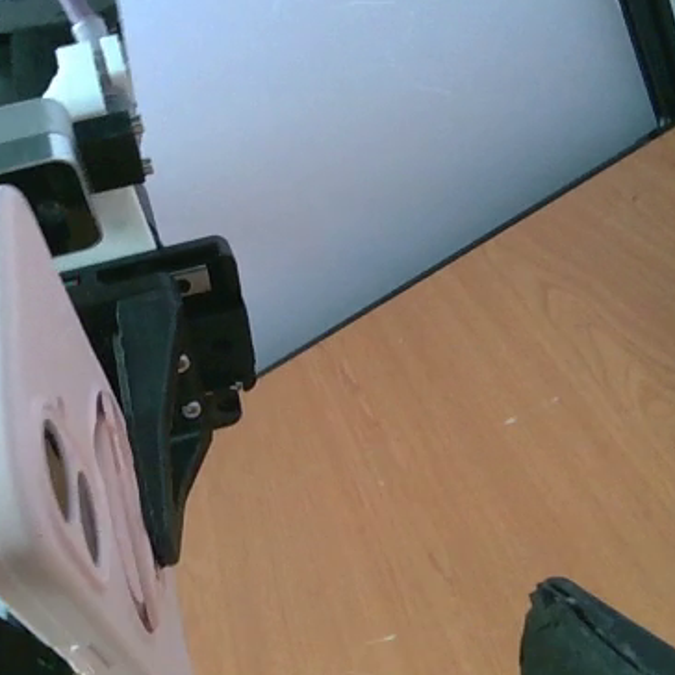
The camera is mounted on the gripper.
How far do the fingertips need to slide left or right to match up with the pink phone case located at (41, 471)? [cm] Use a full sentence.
The off-center distance of the pink phone case located at (41, 471) from the gripper centerline is 3.0 cm left.
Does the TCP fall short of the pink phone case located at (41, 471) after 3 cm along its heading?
No
